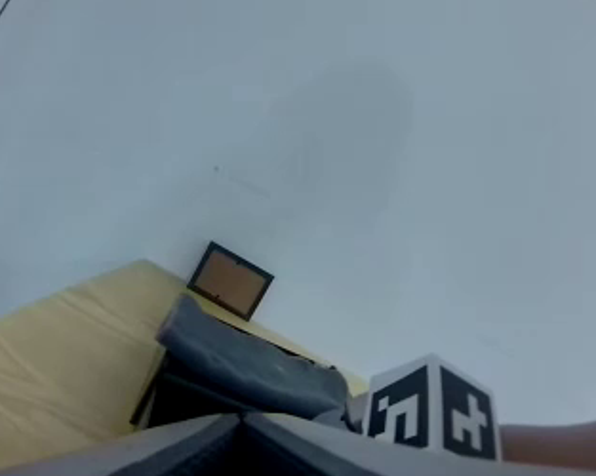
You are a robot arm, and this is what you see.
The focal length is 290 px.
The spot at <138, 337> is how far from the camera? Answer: 32.0 cm
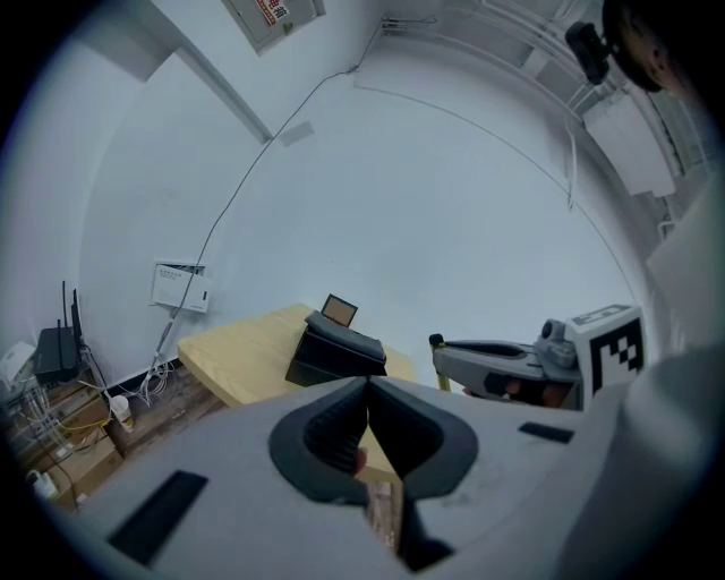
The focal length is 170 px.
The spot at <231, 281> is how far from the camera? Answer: 83.1 cm
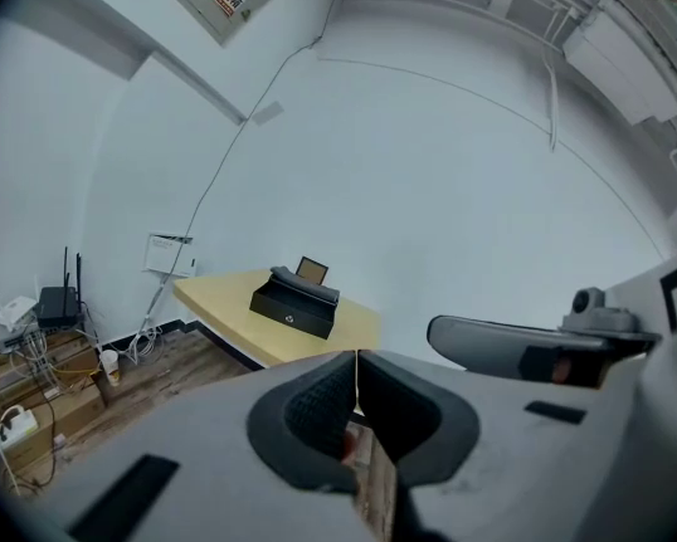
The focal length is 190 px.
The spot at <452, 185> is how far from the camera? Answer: 80.6 cm
